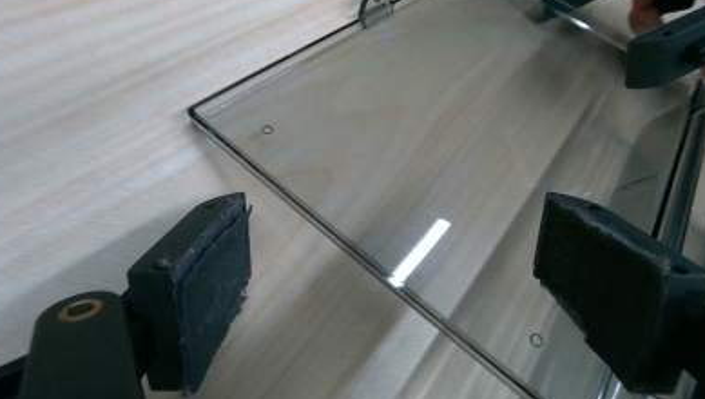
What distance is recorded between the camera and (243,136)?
119 mm

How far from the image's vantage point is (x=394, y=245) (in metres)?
0.127

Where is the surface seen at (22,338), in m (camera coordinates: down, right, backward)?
(0.029, -0.069, -0.083)

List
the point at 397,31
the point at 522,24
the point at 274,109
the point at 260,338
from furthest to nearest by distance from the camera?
the point at 522,24
the point at 397,31
the point at 274,109
the point at 260,338

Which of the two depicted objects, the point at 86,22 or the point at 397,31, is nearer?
the point at 86,22

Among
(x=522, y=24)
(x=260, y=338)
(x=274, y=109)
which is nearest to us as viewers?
(x=260, y=338)

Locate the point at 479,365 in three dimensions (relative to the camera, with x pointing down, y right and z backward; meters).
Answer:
(0.053, 0.040, -0.125)

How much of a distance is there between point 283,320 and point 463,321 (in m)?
0.059

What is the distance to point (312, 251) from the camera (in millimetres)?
115

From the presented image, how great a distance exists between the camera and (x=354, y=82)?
5.67 inches

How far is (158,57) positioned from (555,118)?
173 millimetres

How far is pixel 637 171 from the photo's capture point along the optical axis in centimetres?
19.5

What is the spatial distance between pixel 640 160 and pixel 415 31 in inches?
5.43

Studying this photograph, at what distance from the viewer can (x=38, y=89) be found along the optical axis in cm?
10.0

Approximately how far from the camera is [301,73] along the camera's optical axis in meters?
0.136

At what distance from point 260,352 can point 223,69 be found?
0.278ft

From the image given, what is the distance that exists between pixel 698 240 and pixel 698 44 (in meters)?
0.111

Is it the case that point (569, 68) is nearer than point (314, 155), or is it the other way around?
point (314, 155)

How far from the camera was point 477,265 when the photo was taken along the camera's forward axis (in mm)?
138

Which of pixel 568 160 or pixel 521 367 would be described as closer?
pixel 521 367

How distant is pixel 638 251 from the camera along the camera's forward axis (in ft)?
0.211

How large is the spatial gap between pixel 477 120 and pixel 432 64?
0.101ft

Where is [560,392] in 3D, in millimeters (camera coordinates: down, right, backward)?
(66, 72, -134)
